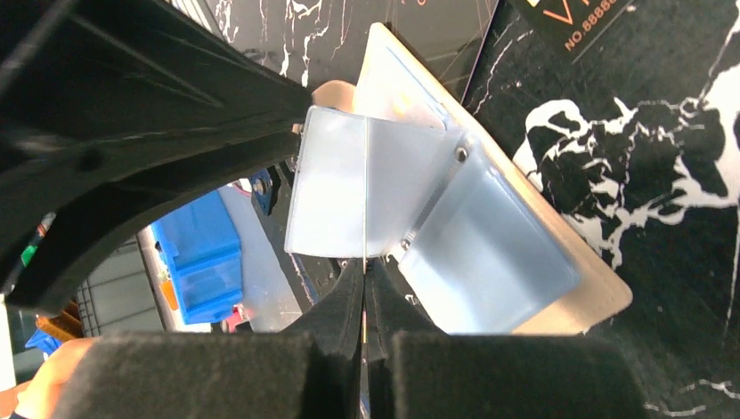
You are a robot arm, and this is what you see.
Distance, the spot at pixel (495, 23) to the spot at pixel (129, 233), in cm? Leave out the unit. 16.1
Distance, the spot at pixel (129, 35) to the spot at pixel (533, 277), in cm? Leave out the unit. 16.7
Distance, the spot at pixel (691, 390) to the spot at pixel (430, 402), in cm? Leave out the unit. 13.2
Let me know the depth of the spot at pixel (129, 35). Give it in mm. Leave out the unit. 128
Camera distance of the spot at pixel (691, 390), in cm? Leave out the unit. 11.5
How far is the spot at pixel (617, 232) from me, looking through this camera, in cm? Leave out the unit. 12.1
